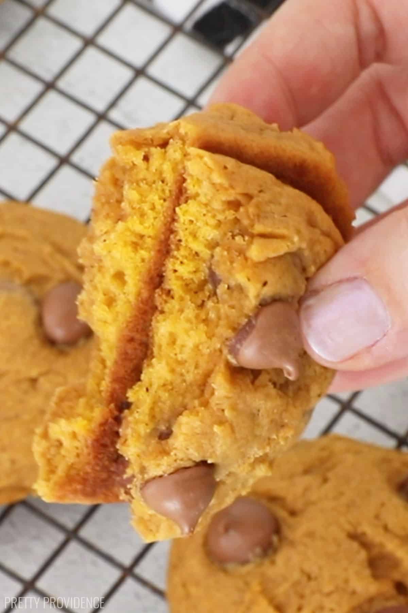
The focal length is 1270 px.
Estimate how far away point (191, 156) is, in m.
0.18
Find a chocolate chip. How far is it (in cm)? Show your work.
Location: (270, 340)
Edges: (238, 365), (298, 317)
Span in the image = sqrt((298 - 238)^2 + (365 - 317)^2) = 77 px
True span: about 1.1 cm
Depth = focal length * true span / span in the image = 1270 * 1.1 / 77 = 18.1 cm
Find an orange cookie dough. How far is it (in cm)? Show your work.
Location: (186, 316)
Edges: (134, 524), (251, 114)
Span in the image = sqrt((251 - 134)^2 + (524 - 114)^2) = 426 px
True span: about 6.2 cm
Depth = focal length * true span / span in the image = 1270 * 6.2 / 426 = 18.5 cm
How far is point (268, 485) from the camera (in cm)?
25.8
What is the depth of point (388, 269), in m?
0.19
